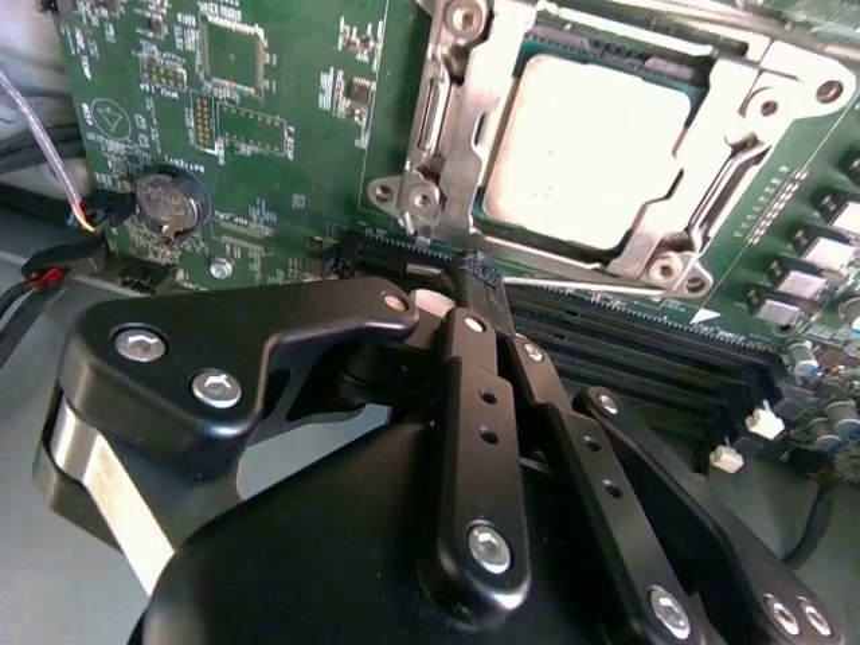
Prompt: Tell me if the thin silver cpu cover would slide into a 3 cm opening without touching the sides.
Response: no

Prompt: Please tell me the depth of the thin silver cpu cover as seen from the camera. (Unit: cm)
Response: about 12.5 cm

